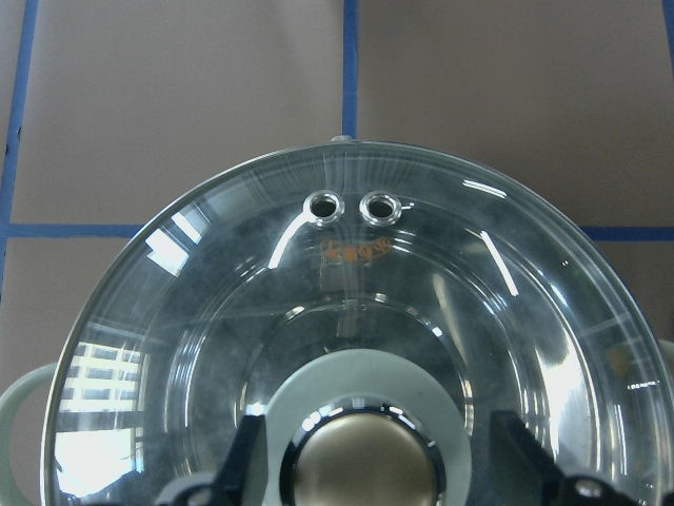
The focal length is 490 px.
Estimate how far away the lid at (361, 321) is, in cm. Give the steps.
Real size ≈ 21.6 cm
Edges: (75, 323), (643, 321)
Apparent size = √((643 - 75)² + (323 - 321)²) = 568 px
Depth = focal length · real size / apparent size = 490 · 21.6 / 568 = 18.6 cm
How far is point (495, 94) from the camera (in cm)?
34.7
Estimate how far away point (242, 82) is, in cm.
35.3
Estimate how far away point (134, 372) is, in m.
0.195
